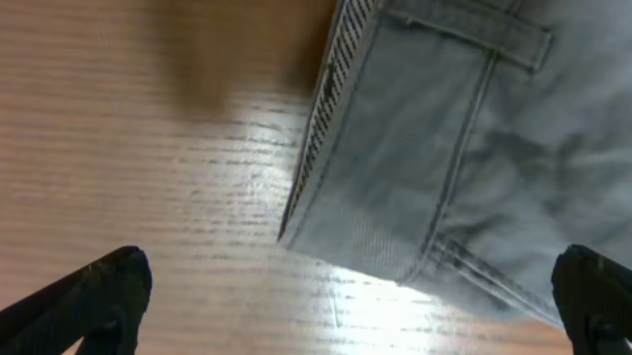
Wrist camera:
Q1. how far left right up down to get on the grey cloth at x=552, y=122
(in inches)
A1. right by 2.7 inches, up by 0.2 inches

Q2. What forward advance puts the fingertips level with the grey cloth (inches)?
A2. roughly 2.4 inches

